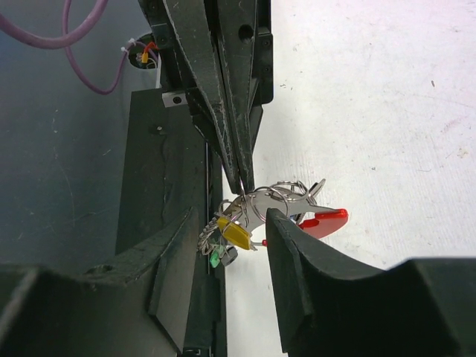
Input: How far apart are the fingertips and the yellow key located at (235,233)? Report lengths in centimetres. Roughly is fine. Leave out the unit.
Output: 2
